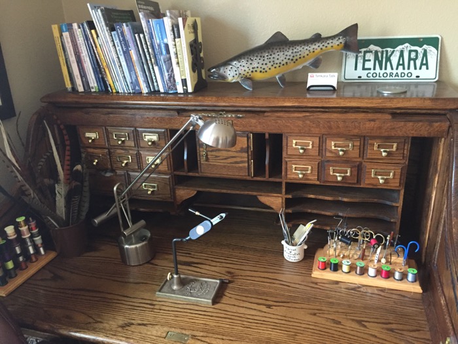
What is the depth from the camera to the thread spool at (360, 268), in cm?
116.0
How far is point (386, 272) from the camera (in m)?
1.142
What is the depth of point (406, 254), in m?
1.166
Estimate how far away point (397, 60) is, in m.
1.370
